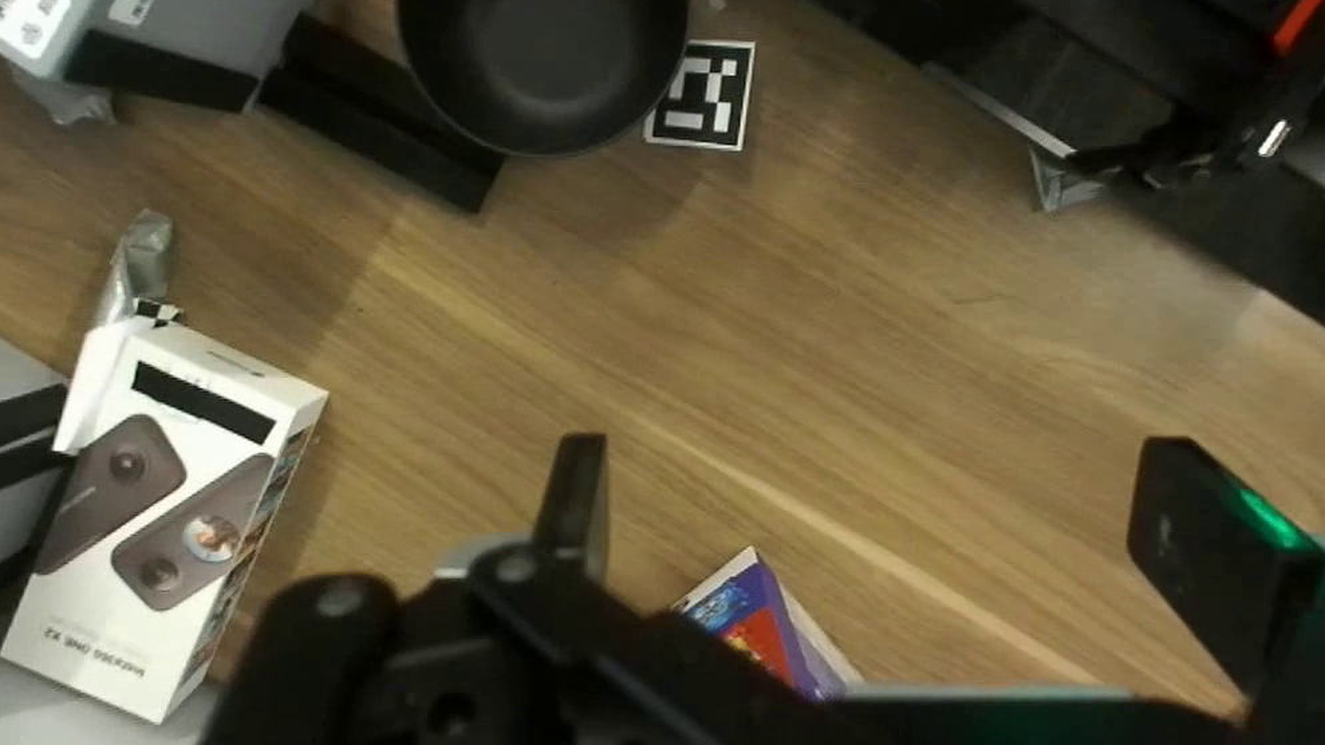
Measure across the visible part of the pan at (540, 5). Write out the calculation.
Physical size ≈ 17.2 cm
Edges: (397, 5), (687, 5)
Size in pixels = 687 - 397 = 290 px
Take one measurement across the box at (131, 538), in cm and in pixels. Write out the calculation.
Physical size ≈ 24.2 cm
Edges: (67, 685), (218, 343)
Size in pixels = √((218 - 67)² + (685 - 343)²) = 374 px
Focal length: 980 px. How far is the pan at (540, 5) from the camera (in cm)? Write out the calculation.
Distance from the camera = focal length · physical size / size in pixels = 980 · 17.2 / 290 = 58.1 cm
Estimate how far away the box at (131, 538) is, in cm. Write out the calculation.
Distance from the camera = focal length · physical size / size in pixels = 980 · 24.2 / 374 = 63.4 cm
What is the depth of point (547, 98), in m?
0.634
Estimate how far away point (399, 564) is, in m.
0.689
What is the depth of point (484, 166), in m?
0.639
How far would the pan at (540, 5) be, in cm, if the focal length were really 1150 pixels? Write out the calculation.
Distance from the camera = focal length · physical size / size in pixels = 1150 · 17.2 / 290 = 68.2 cm
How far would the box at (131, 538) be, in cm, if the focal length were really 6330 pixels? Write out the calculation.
Distance from the camera = focal length · physical size / size in pixels = 6330 · 24.2 / 374 = 409.6 cm
